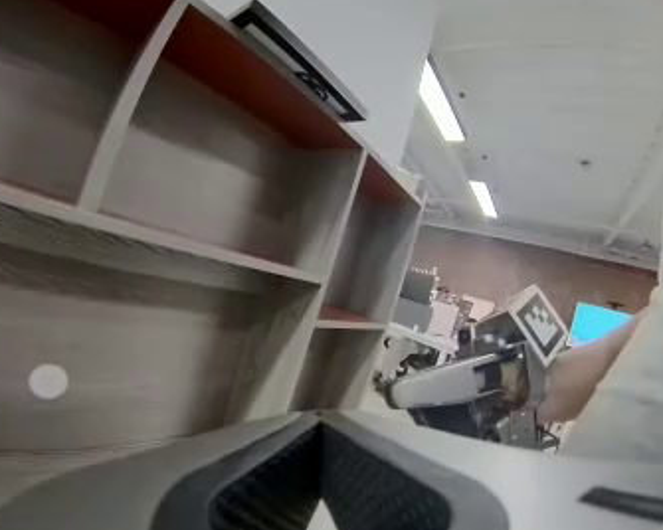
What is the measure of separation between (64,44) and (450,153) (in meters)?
3.571

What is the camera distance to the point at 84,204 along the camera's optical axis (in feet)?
0.633

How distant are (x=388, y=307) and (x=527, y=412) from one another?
1.168 ft

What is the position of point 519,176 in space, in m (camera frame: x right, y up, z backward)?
(2.430, 1.127, -3.510)

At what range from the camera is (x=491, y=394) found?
0.232m

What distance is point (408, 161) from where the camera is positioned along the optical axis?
382.6 centimetres

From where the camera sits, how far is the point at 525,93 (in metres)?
2.130

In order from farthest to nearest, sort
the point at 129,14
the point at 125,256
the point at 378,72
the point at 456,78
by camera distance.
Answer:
the point at 456,78 > the point at 378,72 > the point at 125,256 > the point at 129,14

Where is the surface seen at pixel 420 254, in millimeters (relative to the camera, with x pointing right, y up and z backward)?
(1596, 196, -5299)

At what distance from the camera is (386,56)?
0.671m

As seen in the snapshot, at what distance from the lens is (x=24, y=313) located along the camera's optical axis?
23.1 cm

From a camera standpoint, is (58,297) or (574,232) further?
(574,232)

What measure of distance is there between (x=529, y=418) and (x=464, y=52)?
2.590m

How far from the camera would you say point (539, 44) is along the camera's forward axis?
159.4cm

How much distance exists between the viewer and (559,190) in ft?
11.320

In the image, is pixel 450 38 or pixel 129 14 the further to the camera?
pixel 450 38

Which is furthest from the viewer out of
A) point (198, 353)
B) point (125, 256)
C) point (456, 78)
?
point (456, 78)

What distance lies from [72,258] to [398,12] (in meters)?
0.939

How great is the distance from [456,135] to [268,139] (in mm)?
2455

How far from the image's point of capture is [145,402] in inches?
14.32

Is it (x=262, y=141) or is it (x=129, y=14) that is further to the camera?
(x=262, y=141)

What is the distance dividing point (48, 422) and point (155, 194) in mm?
336

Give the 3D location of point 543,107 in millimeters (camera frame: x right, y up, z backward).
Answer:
(1873, 1364, -2198)
